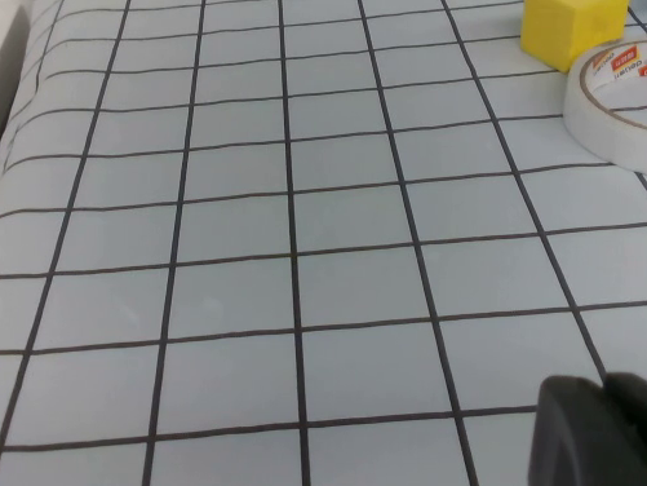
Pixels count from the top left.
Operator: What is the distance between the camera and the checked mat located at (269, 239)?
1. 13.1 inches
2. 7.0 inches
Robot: 1
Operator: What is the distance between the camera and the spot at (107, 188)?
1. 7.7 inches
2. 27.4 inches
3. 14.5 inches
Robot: 3
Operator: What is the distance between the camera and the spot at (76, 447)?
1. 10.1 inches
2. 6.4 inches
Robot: 1
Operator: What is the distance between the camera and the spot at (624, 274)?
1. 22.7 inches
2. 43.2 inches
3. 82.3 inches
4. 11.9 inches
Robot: 4
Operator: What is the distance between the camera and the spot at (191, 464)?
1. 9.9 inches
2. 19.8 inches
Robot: 1
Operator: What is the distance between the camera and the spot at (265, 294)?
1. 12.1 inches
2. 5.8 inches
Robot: 1
